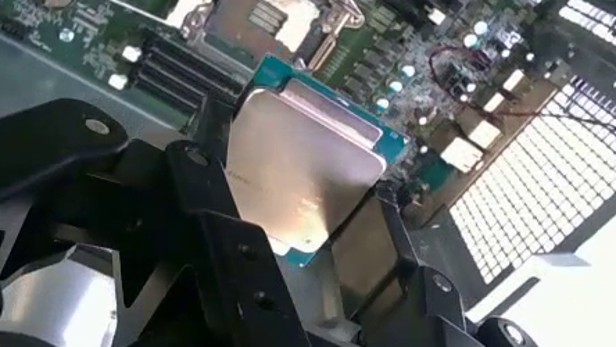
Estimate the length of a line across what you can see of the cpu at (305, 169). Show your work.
Actual span ≈ 4.1 cm
Edge pixels: (233, 120), (356, 204)
Span in pixels = √((356 − 233)² + (204 − 120)²) = 149 px
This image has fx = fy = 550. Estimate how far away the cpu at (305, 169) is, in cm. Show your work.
Distance = focal length × actual span / span in pixels = 550 × 4.1 / 149 = 15.1 cm
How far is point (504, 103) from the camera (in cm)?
34.5
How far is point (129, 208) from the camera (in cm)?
10.3
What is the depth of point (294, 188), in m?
0.148
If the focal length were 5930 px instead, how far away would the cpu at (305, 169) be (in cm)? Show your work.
Distance = focal length × actual span / span in pixels = 5930 × 4.1 / 149 = 163.2 cm
